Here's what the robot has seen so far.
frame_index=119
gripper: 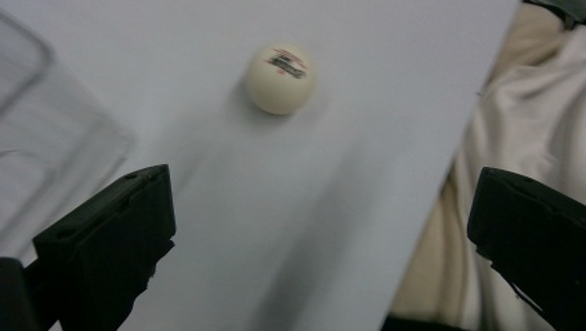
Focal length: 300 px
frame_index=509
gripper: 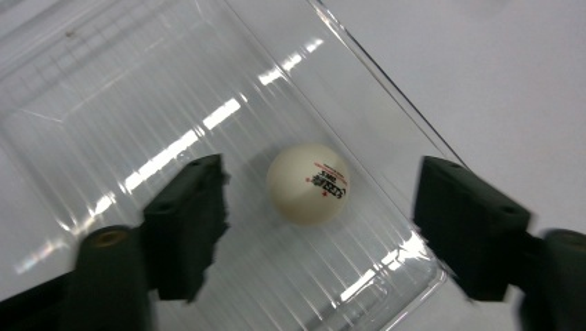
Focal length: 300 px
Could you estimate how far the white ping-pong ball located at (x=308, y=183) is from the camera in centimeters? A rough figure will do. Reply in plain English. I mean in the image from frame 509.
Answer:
The z-distance from the camera to the white ping-pong ball located at (x=308, y=183) is 13 centimeters.
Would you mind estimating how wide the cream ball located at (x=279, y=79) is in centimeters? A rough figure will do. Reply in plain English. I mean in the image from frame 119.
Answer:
The true width of the cream ball located at (x=279, y=79) is 4 centimeters.
